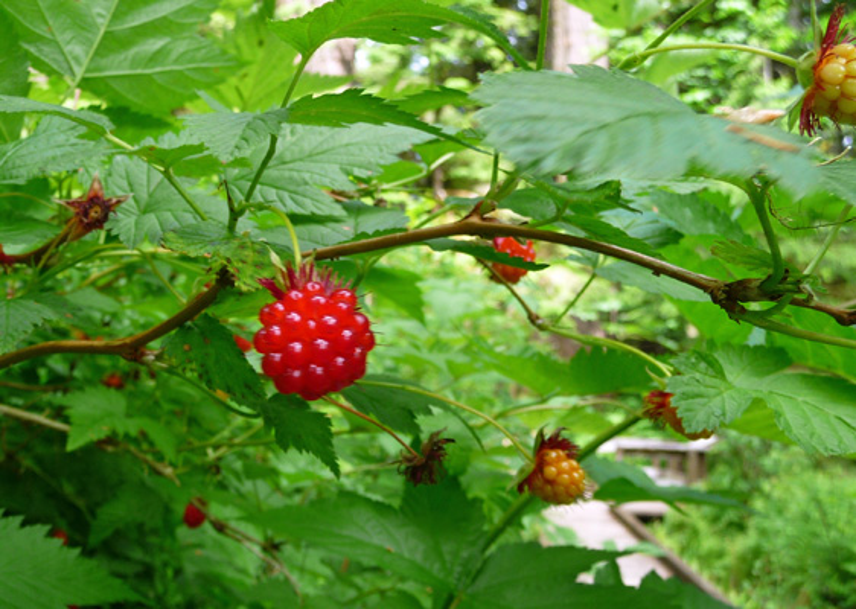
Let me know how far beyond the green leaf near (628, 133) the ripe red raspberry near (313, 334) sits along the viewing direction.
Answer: 3.5 centimetres.
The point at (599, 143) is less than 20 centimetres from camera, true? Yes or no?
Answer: Yes
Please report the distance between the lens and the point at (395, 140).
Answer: Its depth is about 28.4 centimetres.
